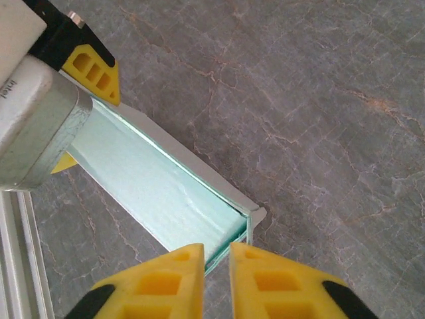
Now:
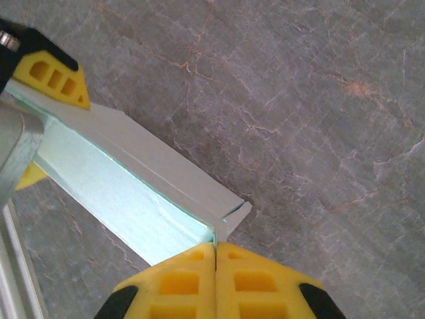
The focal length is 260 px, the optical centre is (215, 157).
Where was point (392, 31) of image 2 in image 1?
[413, 53]
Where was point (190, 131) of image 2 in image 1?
[211, 137]
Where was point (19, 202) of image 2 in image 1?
[37, 195]
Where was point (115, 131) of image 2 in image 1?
[144, 127]
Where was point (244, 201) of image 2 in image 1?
[260, 207]
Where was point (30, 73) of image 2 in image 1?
[73, 64]
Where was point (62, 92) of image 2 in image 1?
[97, 85]
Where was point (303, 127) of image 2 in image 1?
[323, 139]
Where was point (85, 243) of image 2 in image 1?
[98, 240]
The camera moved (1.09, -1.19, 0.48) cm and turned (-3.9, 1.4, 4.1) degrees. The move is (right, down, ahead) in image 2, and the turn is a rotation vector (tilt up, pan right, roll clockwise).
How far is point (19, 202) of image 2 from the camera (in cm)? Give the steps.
Same point in image 1: (37, 195)
Lens distortion: small
With the camera's turn undone = (37, 195) rotated by (3.9, -1.4, -4.1) degrees = (32, 190)
Parallax in x = 32 - 19 = 13 px
Pixels from centre = 32 - 215 = -183 px
Depth = (focal length * move right - pixels from centre * move ahead) / parallax = (260 * 1.09 - (-183) * 0.48) / 13 = (283.4 - (-87.84)) / 13 = 371.24 / 13 = 28.6 cm
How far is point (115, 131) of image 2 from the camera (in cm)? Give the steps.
Same point in image 1: (144, 127)
Lens distortion: small
With the camera's turn undone = (144, 127) rotated by (3.9, -1.4, -4.1) degrees = (134, 114)
Parallax in x = 134 - 115 = 19 px
Pixels from centre = 134 - 215 = -81 px
Depth = (focal length * move right - pixels from centre * move ahead) / parallax = (260 * 1.09 - (-81) * 0.48) / 19 = (283.4 - (-38.88)) / 19 = 322.28 / 19 = 17.0 cm
